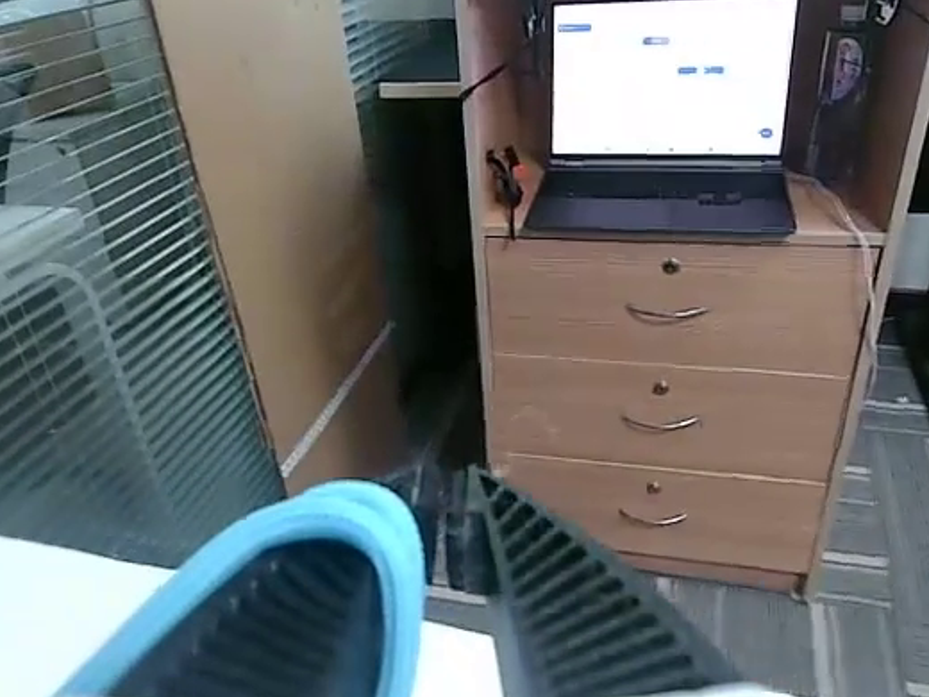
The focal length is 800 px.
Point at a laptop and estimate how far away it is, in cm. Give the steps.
Location: (667, 86)
Endpoints: (552, 113), (784, 115)
Apparent size = √((784 − 552)² + (115 − 113)²) = 232 px
True size ≈ 36.2 cm
Distance = focal length × true size ÷ apparent size = 800 × 36.2 ÷ 232 = 124.8 cm
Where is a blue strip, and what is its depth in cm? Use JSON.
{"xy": [361, 515], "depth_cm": 11.1}
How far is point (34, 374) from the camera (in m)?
0.90
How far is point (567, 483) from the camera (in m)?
1.39
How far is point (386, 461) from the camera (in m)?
1.78
